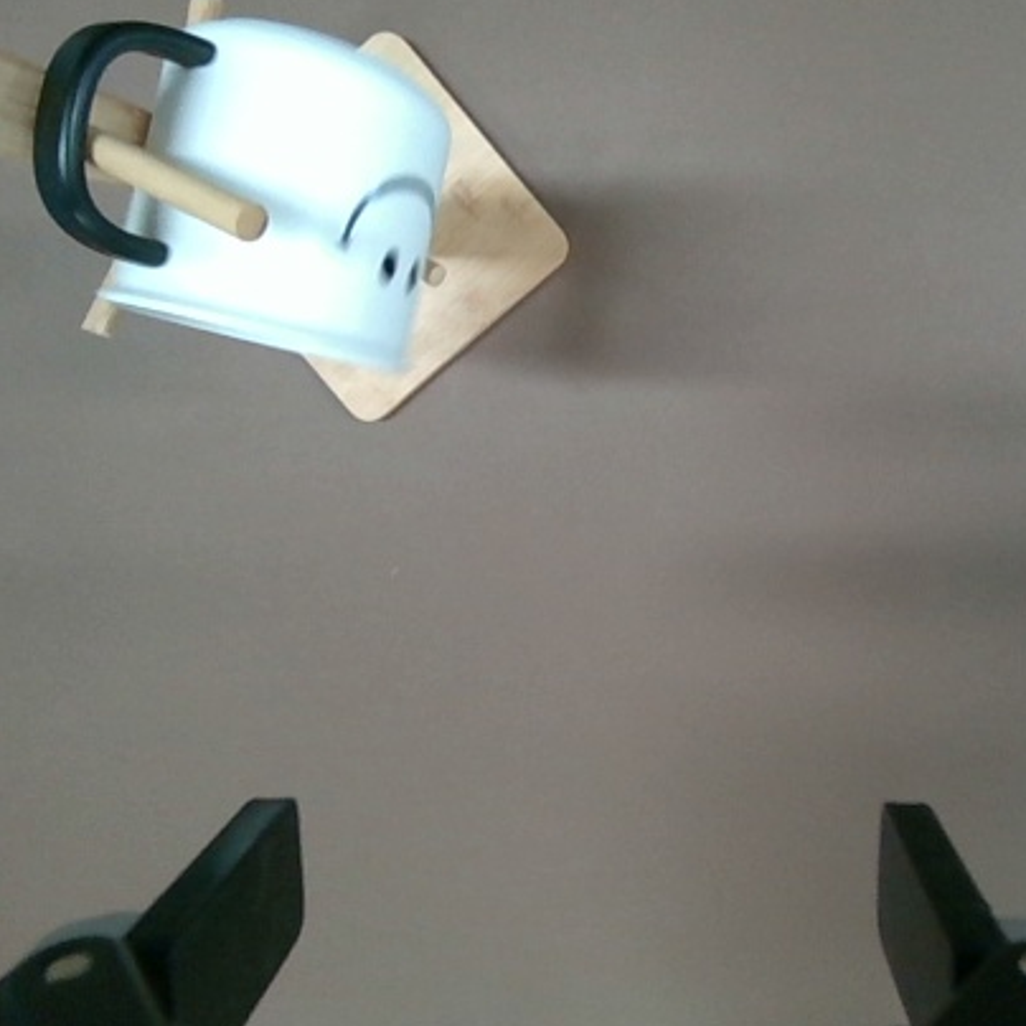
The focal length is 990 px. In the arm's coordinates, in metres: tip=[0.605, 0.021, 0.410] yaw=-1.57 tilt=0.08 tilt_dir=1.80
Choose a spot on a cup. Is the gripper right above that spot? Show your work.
Cup: pixel (290, 184)
Where the gripper would land: (689, 513)
Offset right in the image: about -0.099 m
Offset up in the image: about 0.137 m
Image right, in the arm's axes = (cos(yaw), sin(yaw)) = (cos(-1.57), sin(-1.57)) = (0.001, -1.000)
Image up, in the arm's axes = (-sin(yaw), cos(yaw)) = (1.000, 0.001)
Move = offset right * image right + offset up * image up = -0.099 * (0.001, -1.000) + 0.137 * (1.000, 0.001) = (0.137, 0.099) m
New position = tip + move = (0.605, 0.021) + (0.137, 0.099) = (0.742, 0.120) m
Distance to move = sqrt(0.137^2 + 0.099^2) = 0.169 m
Lined up (within 0.02 m)? 0.169 >= 0.02, so no
